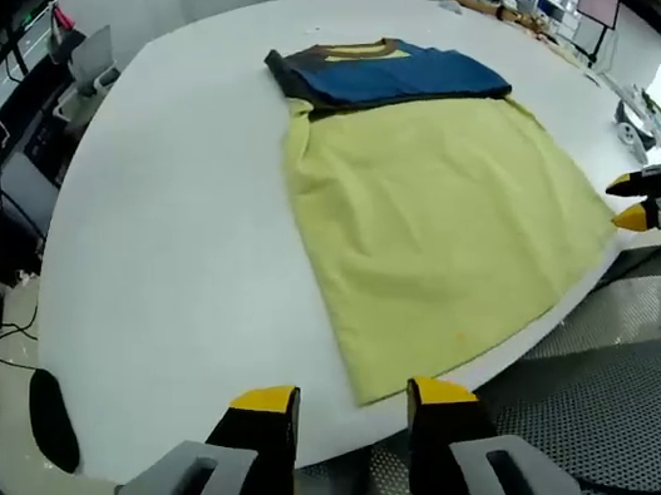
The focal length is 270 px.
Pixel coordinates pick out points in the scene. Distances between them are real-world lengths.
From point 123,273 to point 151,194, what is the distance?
0.258 feet

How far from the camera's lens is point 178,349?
14.6 cm

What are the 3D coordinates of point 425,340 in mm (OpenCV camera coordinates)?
(58, 56, 147)

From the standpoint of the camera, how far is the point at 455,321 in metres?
0.151

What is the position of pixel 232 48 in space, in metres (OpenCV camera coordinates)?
(-0.186, -0.376, 0.370)

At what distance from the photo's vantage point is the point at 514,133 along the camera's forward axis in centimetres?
24.2

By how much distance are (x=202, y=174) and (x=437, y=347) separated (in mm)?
229

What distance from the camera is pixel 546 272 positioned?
16.4 cm

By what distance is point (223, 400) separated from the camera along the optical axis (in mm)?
133

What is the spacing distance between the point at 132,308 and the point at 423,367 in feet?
0.688

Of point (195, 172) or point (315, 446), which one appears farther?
point (195, 172)

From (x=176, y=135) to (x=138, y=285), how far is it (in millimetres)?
174

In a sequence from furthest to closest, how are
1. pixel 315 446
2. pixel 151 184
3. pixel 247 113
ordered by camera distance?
pixel 247 113
pixel 151 184
pixel 315 446

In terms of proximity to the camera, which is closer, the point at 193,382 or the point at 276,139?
the point at 193,382

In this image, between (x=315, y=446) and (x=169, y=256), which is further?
(x=169, y=256)

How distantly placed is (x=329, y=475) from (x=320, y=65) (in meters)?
0.418

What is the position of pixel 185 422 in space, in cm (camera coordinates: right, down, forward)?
(-9.5, 11.0, 12.4)

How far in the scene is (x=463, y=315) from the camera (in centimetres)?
15.3

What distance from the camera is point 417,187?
19.7 cm

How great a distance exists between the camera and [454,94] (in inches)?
10.57

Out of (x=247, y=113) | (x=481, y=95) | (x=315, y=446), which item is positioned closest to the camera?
(x=315, y=446)

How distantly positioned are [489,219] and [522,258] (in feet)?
0.136

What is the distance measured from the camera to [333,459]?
11.8 centimetres
